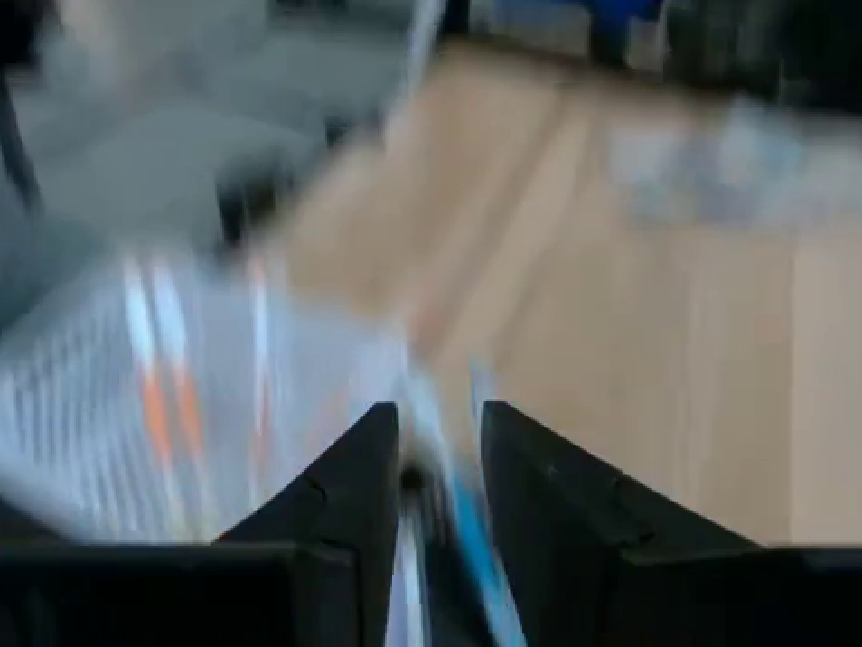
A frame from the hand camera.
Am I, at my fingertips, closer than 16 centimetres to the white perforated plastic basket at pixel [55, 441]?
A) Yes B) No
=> B
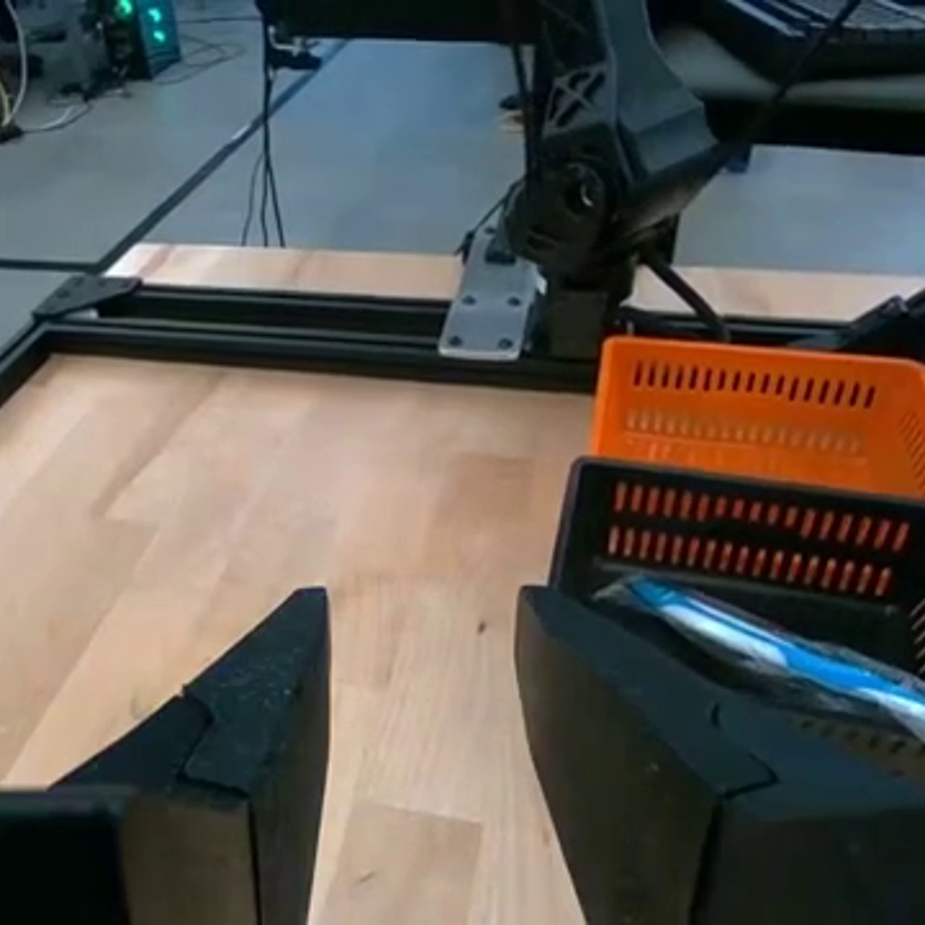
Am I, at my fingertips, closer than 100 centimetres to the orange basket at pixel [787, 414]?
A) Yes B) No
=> A
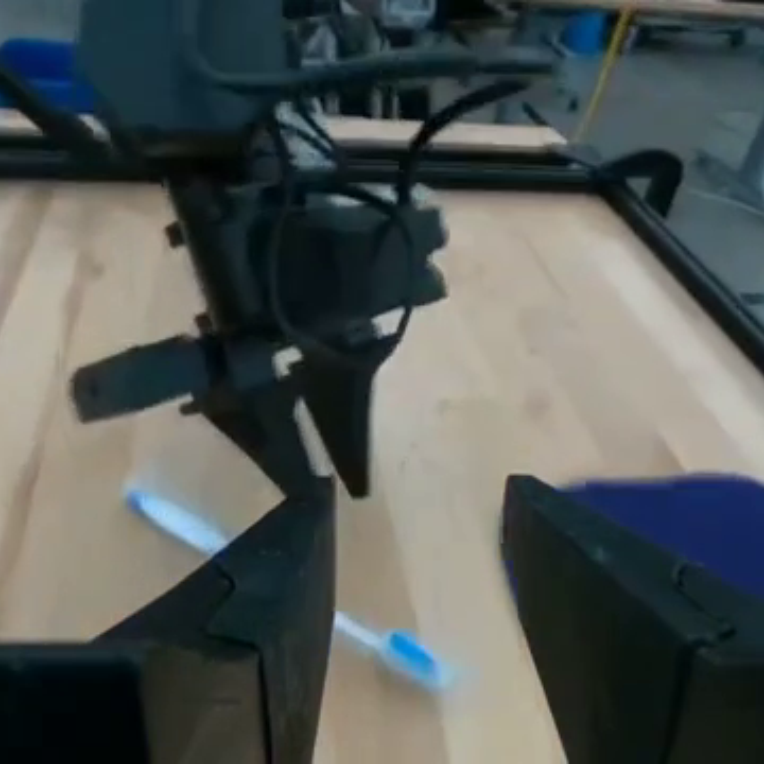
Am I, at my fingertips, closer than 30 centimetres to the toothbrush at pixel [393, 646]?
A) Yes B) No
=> A
